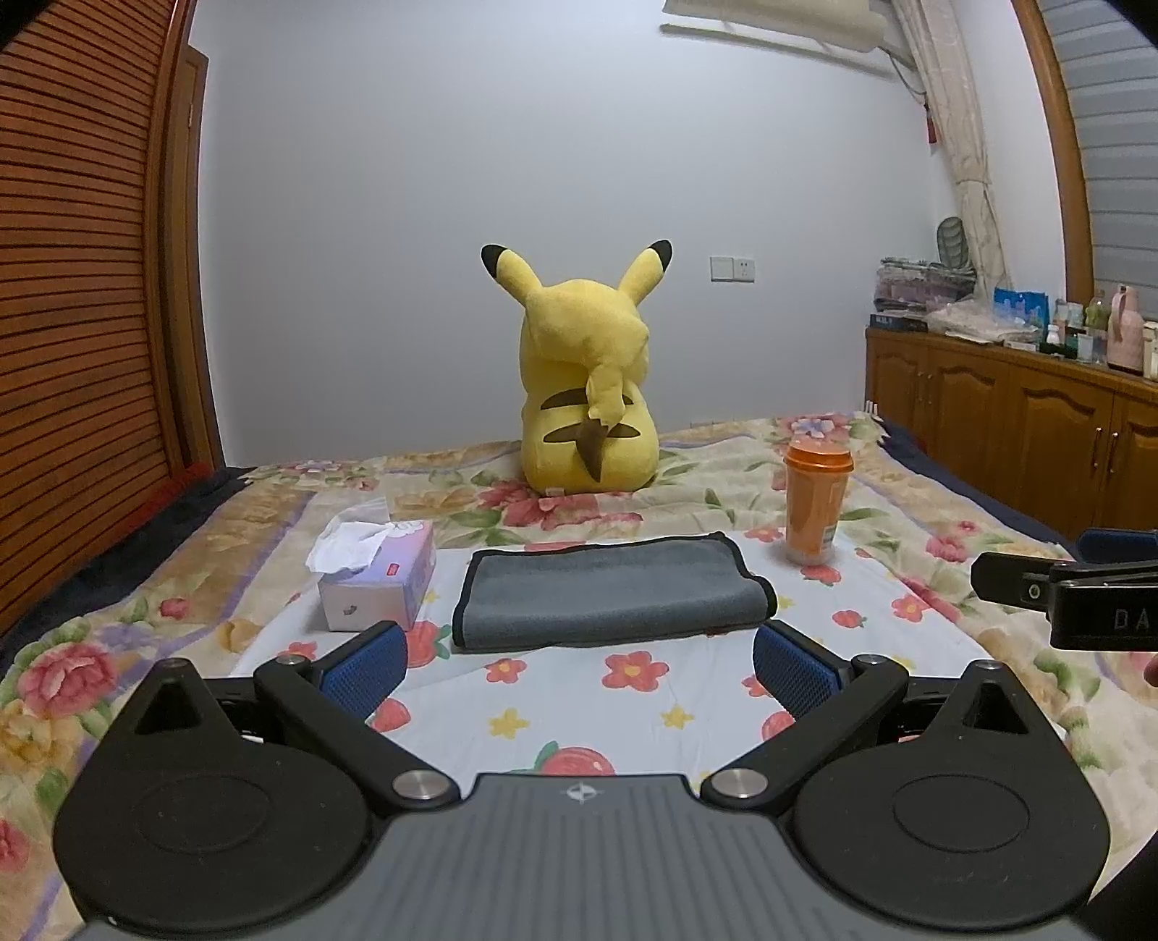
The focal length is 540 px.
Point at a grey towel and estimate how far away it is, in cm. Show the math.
Pixel: (673, 586)
Edge pixels: (458, 604), (766, 580)
Apparent size = √((766 - 458)² + (604 - 580)²) = 309 px
Real size ≈ 29.4 cm
Depth = focal length · real size / apparent size = 540 · 29.4 / 309 = 51.4 cm
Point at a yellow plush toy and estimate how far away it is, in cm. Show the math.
Pixel: (588, 433)
Edge pixels: (577, 279), (582, 491)
Apparent size = √((582 - 577)² + (491 - 279)²) = 212 px
Real size ≈ 34.6 cm
Depth = focal length · real size / apparent size = 540 · 34.6 / 212 = 88.1 cm
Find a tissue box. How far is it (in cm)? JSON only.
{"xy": [388, 589], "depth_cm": 46.7}
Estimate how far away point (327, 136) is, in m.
1.395
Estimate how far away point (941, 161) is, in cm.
150.5
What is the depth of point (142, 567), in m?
0.539
